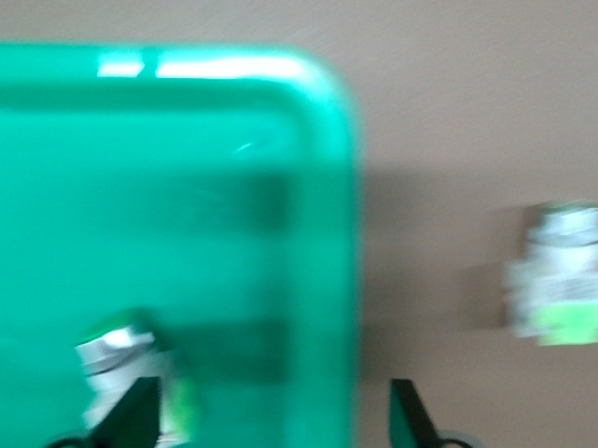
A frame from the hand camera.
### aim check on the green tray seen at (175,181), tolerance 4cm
No

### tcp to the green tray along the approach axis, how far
5.1cm

